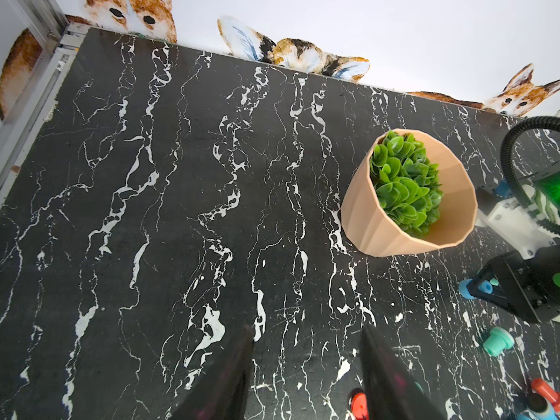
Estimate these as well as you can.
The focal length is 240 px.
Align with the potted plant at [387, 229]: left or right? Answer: right
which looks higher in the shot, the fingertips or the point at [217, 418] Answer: the fingertips
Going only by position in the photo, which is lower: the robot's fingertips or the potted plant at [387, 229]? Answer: the robot's fingertips
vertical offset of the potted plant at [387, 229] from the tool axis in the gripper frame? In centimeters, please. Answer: down 3.8cm
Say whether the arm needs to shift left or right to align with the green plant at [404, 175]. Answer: right
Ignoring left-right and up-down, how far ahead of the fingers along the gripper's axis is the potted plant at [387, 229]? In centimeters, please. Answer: approximately 13.6cm
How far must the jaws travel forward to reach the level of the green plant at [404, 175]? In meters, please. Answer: approximately 0.166m
